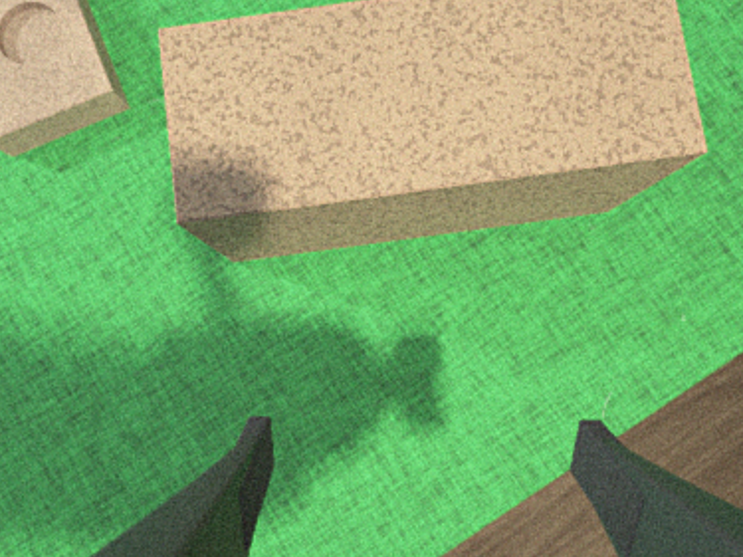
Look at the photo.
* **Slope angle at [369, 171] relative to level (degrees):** 0
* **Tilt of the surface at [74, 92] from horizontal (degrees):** 1
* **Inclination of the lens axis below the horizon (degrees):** 80
